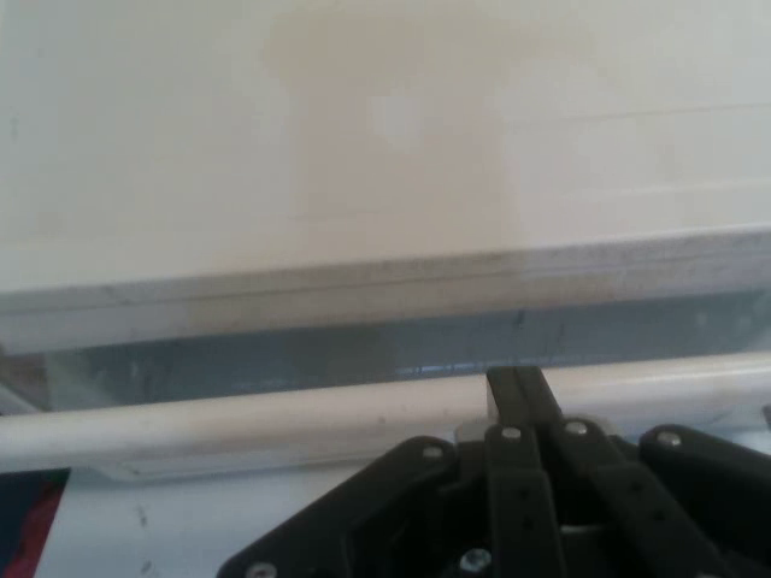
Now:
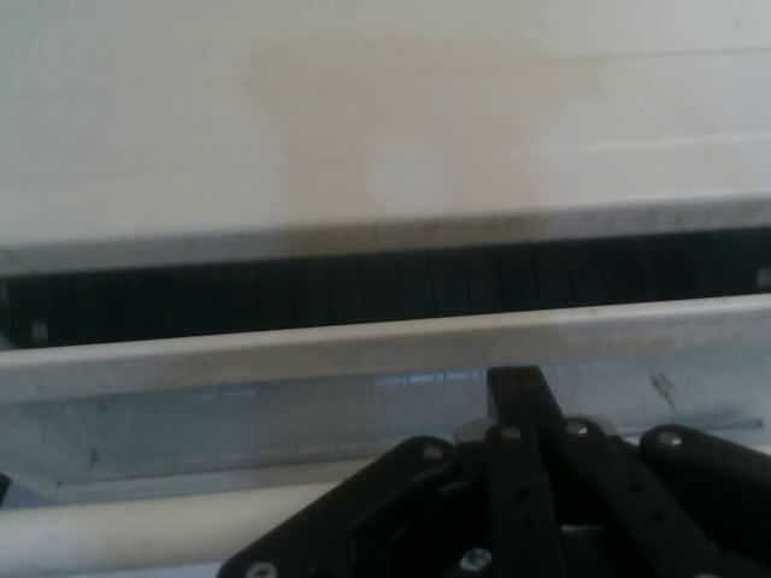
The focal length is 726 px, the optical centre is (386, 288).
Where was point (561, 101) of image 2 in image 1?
[532, 165]
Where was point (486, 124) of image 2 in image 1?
[471, 186]
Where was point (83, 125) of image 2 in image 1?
[159, 193]
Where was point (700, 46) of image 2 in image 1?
[646, 115]
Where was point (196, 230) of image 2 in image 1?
[249, 276]
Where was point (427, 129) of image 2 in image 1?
[424, 191]
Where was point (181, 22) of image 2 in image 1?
[230, 103]
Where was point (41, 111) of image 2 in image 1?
[125, 181]
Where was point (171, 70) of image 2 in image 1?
[224, 144]
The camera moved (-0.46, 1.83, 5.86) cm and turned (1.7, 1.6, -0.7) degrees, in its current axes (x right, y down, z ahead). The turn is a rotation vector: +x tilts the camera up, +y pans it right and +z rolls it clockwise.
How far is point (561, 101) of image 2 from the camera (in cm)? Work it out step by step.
Same point in image 1: (532, 165)
Lens distortion: small
Corrected for the turn = (532, 165) rotated by (-1.7, -1.6, 0.7) degrees = (512, 189)
Shift in y = 189 - 101 = 88 px
Pixels from centre = 189 - 288 = -99 px
Depth = (focal length * move down - pixels from centre * move ahead) / shift = (726 * 1.83 - (-99) * 5.86) / 88 = (1328.58 - (-580.14)) / 88 = 1908.72 / 88 = 21.7 cm
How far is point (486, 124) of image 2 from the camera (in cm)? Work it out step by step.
Same point in image 1: (471, 186)
Lens distortion: small
Corrected for the turn = (471, 186) rotated by (-1.7, -1.6, 0.7) degrees = (451, 209)
Shift in y = 209 - 124 = 85 px
Pixels from centre = 209 - 288 = -79 px
Depth = (focal length * move down - pixels from centre * move ahead) / shift = (726 * 1.83 - (-79) * 5.86) / 85 = (1328.58 - (-462.94)) / 85 = 1791.52 / 85 = 21.1 cm
